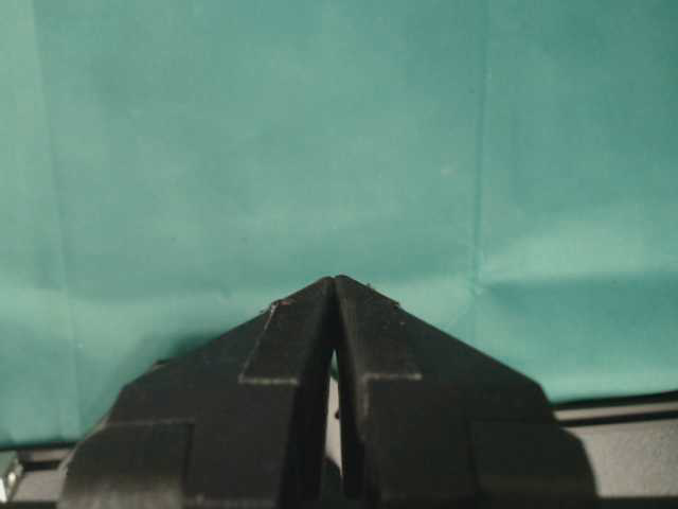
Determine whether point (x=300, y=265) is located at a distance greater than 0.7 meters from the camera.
nope
